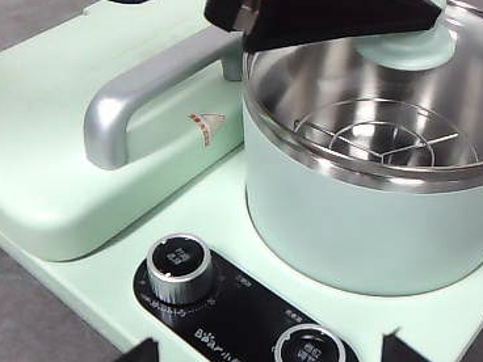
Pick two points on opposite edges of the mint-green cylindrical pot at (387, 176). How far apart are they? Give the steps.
True span ≈ 14.6 cm
Edges: (459, 279), (465, 6)
Span in the image = √((465 - 459)² + (279 - 6)²) = 273 px
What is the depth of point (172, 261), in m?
0.299
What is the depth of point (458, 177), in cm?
25.2
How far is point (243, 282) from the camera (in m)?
0.314
